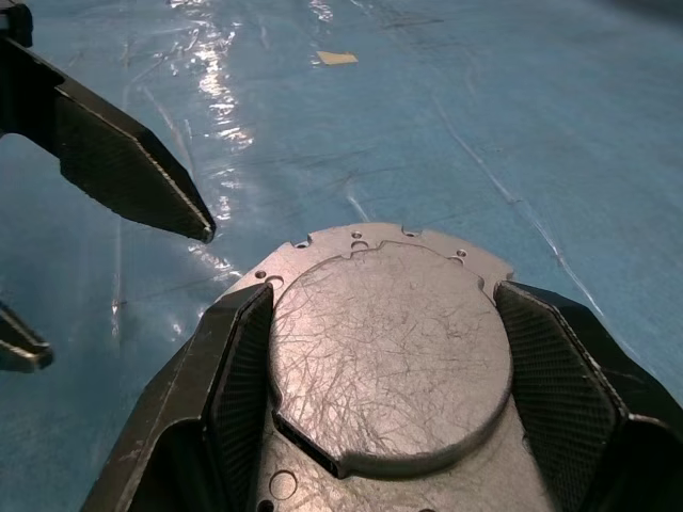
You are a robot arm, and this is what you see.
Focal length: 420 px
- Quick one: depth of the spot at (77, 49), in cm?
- 30.9 cm
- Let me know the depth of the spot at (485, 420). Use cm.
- 7.7 cm
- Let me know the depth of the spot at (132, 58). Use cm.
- 30.0 cm
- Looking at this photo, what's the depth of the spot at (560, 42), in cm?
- 32.6 cm
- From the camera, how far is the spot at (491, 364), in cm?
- 8.5 cm
